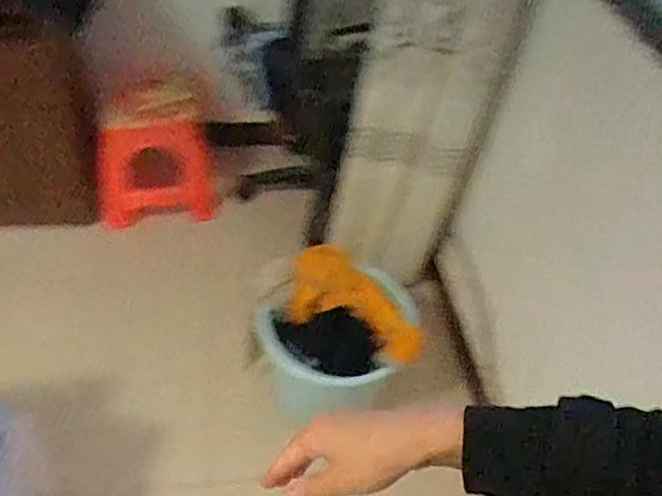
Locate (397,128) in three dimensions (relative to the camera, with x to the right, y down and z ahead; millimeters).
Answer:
(142, -257, 1322)

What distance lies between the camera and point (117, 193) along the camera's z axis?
5.534ft

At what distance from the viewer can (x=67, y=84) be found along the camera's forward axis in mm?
1481

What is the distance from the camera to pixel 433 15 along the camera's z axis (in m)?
0.980

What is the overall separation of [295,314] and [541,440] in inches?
34.30

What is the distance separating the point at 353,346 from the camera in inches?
50.95

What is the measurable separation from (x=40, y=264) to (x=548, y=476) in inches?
55.73

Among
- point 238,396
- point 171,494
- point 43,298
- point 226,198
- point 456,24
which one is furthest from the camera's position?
point 226,198

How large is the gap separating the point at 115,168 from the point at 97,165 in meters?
0.047

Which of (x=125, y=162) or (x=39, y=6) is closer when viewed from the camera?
(x=39, y=6)

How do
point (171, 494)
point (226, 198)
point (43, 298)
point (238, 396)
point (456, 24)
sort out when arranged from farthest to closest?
point (226, 198)
point (43, 298)
point (238, 396)
point (171, 494)
point (456, 24)

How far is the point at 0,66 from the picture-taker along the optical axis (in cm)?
141.0

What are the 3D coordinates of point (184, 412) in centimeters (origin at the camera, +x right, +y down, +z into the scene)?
(-32.3, 36.1, 134.4)

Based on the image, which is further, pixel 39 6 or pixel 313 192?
pixel 313 192

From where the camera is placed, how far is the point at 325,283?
4.139 feet

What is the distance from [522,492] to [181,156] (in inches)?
54.97

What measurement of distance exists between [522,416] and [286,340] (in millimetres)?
889

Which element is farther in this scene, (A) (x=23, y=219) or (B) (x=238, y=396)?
(A) (x=23, y=219)

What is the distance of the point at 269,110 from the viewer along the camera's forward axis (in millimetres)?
1554

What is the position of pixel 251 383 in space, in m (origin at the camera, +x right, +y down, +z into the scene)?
(-0.174, 0.293, 1.331)

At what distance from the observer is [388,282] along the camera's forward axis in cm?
134.3

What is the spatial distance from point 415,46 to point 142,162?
2.856 ft

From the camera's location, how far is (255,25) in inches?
47.16
